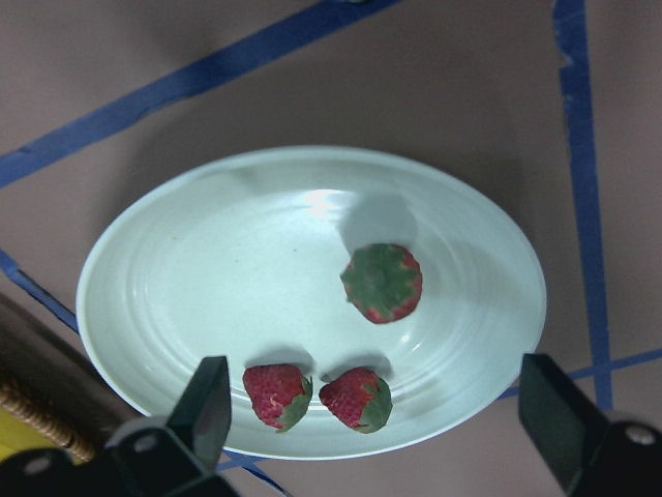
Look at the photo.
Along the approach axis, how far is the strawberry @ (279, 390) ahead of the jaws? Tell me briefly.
0.067 meters in the pointing direction.

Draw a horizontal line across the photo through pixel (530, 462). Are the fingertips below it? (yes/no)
No.

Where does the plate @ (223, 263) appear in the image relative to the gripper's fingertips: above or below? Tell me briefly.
The plate @ (223, 263) appears above the gripper's fingertips in the image.

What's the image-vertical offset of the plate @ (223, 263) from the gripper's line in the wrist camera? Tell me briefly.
Nudge it 0.023 meters up.

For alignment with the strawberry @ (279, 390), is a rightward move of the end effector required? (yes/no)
No

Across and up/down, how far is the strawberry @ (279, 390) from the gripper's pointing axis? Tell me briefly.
Go 0.042 meters left and 0.046 meters down.

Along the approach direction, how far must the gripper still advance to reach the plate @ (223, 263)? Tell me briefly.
About 0.046 meters along the axis.

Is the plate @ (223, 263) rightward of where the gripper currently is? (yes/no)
No

